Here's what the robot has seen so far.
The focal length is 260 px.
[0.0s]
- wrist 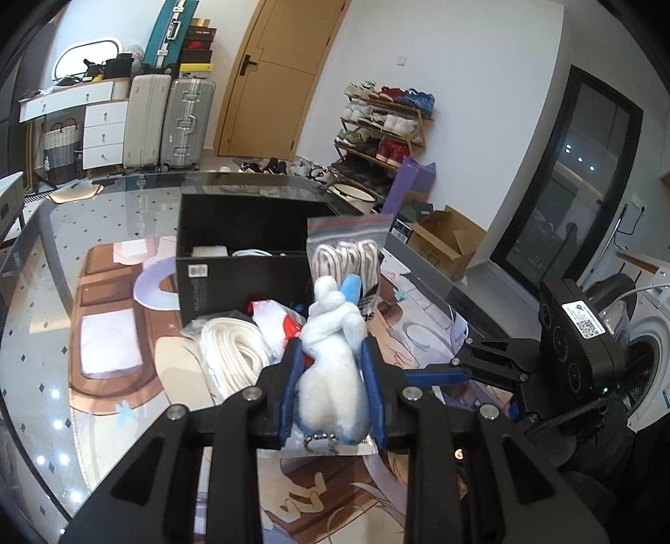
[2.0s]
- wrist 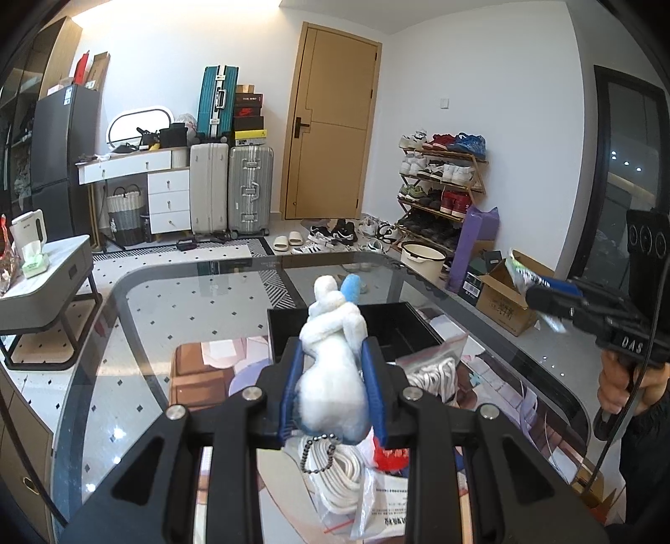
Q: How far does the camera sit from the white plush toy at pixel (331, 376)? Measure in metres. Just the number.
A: 0.09
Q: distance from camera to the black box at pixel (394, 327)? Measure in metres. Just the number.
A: 0.33
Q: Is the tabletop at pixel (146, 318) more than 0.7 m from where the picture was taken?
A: No
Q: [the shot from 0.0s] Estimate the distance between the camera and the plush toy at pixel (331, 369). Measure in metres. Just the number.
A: 0.10
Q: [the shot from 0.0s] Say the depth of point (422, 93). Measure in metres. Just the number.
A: 1.31
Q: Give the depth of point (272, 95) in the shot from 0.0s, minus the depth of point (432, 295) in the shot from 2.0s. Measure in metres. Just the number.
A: 1.52
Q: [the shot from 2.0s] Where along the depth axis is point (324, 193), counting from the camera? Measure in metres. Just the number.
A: 2.66
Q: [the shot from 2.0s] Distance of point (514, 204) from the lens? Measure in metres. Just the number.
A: 1.31
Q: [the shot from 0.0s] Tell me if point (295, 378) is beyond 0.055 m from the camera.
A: Yes
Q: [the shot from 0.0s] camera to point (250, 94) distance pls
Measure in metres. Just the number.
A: 1.91
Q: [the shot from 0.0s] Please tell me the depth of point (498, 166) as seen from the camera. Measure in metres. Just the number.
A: 1.23
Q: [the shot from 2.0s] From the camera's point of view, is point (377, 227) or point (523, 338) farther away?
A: point (377, 227)
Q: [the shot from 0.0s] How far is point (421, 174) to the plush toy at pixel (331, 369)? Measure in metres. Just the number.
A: 1.61
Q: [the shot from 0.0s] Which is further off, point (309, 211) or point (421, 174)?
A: point (421, 174)
